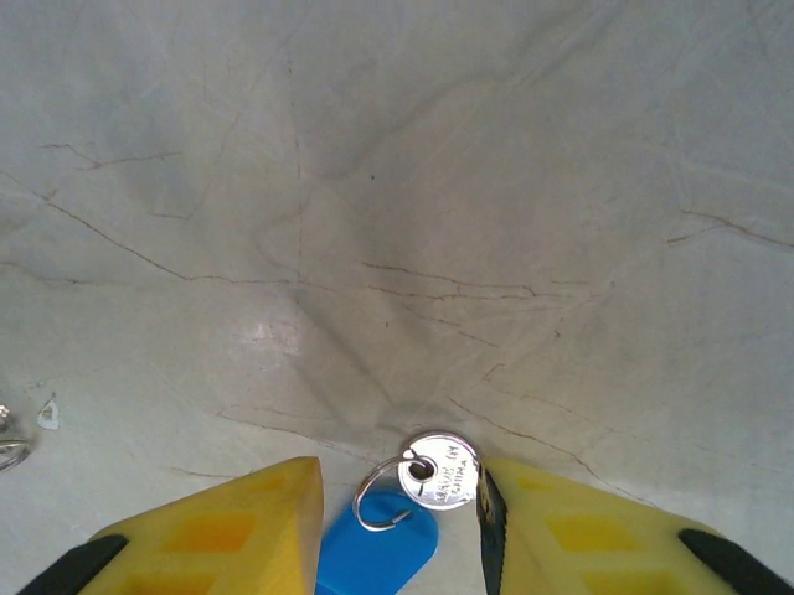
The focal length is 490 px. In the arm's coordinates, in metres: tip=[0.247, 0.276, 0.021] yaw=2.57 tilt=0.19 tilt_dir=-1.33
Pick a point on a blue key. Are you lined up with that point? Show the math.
Blue key: pixel (376, 554)
Spot straight below the gripper: (405, 452)
Offset right in the image ≈ -0.007 m
Offset up in the image ≈ -0.027 m
Image right, in the arm's axes = (cos(yaw), sin(yaw)) = (cos(2.57), sin(2.57)) = (-0.841, 0.541)
Image up, in the arm's axes = (-sin(yaw), cos(yaw)) = (-0.541, -0.841)
Move = offset right * image right + offset up * image up = -0.007 * (-0.841, 0.541) + (-0.027) * (-0.541, -0.841) = (0.020, 0.019) m
New position = tip + move = (0.247, 0.276) + (0.020, 0.019) = (0.267, 0.295) m
Distance to move = sqrt(0.020^2 + 0.019^2) = 0.028 m
Lined up (within 0.02 m)? 0.028 >= 0.02, so no
